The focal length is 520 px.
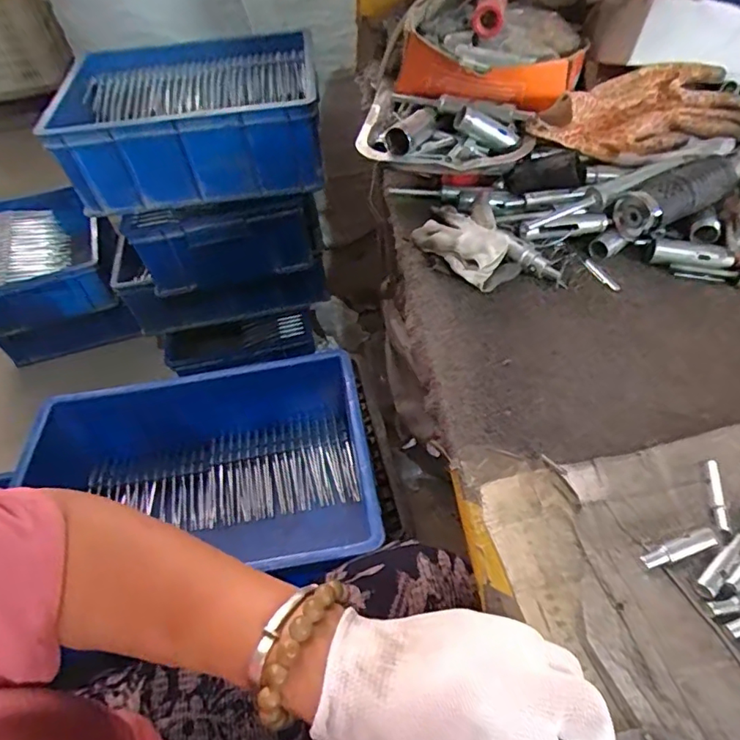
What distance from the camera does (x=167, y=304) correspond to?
102.6 cm

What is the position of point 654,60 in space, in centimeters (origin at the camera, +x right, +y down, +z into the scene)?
(28.3, -30.8, 51.7)

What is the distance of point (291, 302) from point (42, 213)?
0.63 meters

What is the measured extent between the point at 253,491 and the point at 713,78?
706 mm

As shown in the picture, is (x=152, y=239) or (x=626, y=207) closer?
(x=626, y=207)

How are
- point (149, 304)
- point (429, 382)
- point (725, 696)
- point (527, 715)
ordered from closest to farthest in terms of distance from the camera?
1. point (527, 715)
2. point (725, 696)
3. point (429, 382)
4. point (149, 304)

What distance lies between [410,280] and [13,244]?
1.08 m

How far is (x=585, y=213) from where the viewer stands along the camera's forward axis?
495 mm

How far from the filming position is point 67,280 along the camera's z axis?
1.06 meters

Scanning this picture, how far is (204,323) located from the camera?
1.08 meters

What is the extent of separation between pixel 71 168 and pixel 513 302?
68.9 cm

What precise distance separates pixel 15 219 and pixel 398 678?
1.33 metres

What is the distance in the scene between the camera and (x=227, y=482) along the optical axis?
28.45 inches

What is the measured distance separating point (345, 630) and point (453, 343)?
24.2 cm

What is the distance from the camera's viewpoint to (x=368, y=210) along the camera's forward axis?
1.39 meters

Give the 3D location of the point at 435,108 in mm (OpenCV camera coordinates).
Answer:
(68, -271, 539)

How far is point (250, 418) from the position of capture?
726mm

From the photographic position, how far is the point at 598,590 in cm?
31.6

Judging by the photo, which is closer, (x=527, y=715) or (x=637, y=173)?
(x=527, y=715)

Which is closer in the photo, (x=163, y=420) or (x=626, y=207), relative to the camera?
(x=626, y=207)

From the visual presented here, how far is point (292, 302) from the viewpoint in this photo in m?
1.08

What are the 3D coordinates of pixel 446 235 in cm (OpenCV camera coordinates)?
(7.1, -12.5, 48.2)

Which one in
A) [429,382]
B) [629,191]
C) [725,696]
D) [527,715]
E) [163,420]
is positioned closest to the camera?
[527,715]
